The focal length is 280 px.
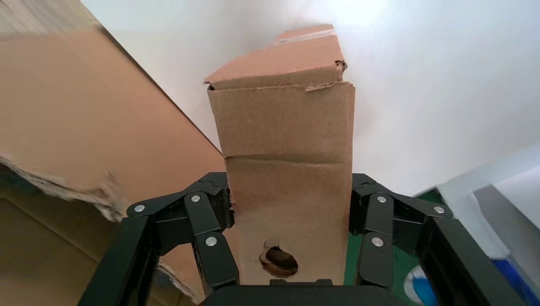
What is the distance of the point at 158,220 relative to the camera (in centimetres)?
11.2

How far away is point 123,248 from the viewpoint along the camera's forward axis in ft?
0.297

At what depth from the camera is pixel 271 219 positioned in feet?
0.446

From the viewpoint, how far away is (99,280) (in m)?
0.079

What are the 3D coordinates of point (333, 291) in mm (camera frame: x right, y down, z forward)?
(16, 35, 71)

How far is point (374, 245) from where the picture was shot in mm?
93

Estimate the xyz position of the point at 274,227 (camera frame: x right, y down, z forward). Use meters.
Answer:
(0.002, 0.035, 0.137)

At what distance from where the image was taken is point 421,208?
0.119 m

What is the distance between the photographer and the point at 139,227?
0.101m

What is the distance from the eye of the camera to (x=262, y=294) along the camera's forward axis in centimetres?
7.0

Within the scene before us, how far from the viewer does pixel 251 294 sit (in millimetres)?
70
